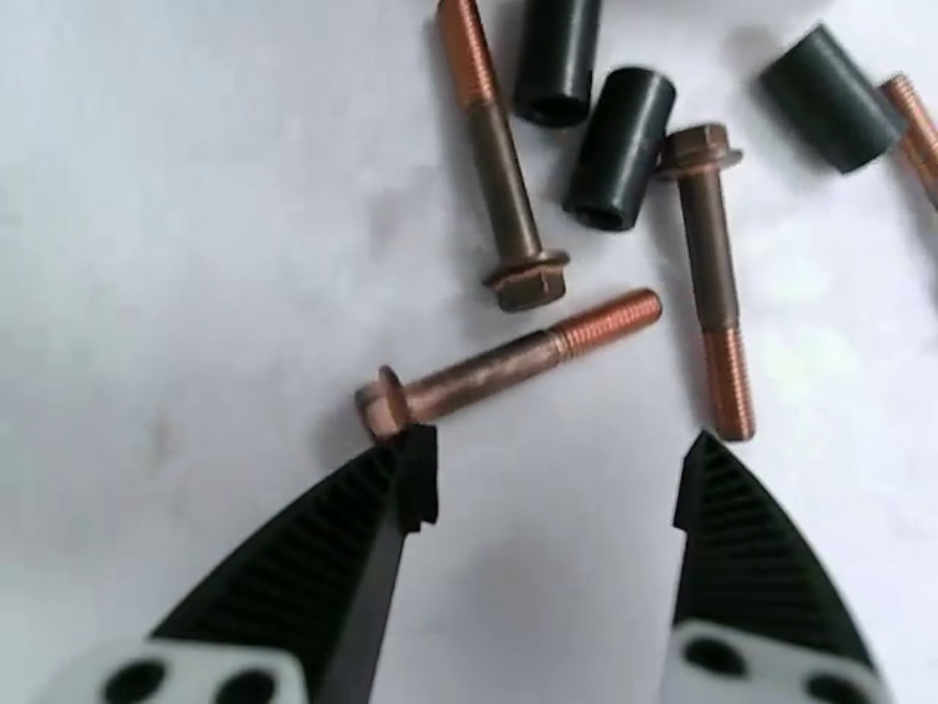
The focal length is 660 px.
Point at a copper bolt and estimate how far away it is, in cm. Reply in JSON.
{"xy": [506, 360], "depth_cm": 14.5}
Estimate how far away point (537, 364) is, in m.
0.147
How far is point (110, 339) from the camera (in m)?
0.141
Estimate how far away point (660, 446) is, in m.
0.160
